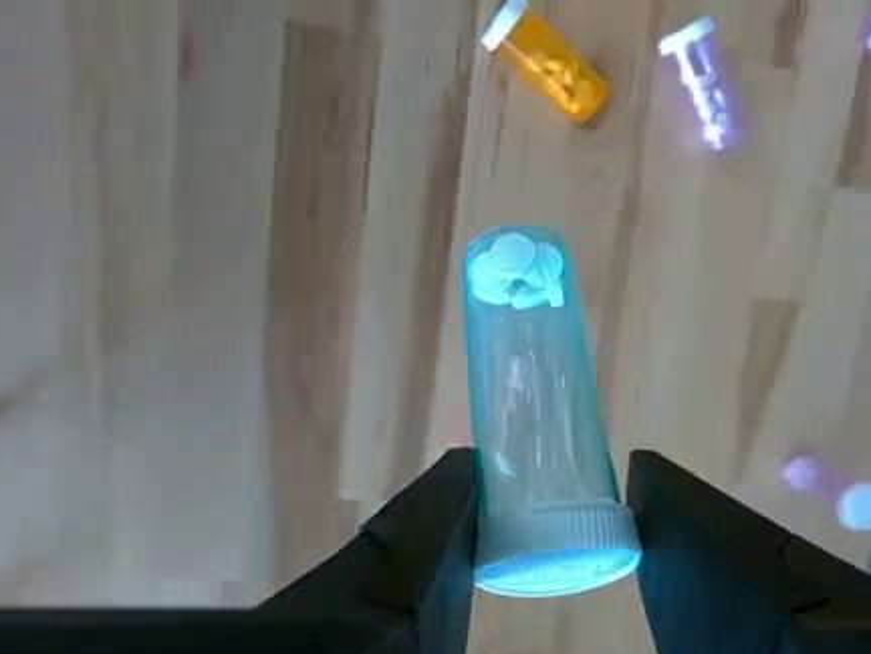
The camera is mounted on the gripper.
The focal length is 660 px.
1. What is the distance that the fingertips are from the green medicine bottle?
0.5 in
